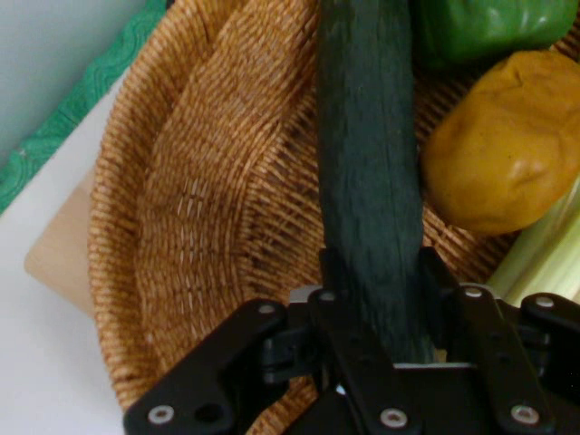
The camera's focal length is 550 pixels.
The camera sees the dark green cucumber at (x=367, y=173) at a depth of 19.8 centimetres.
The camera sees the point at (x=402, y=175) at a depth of 20.1 centimetres.
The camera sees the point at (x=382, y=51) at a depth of 21.5 centimetres.
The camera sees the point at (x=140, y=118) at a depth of 20.2 centimetres.
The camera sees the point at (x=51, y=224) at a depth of 25.8 centimetres.
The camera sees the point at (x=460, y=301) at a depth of 14.7 centimetres.
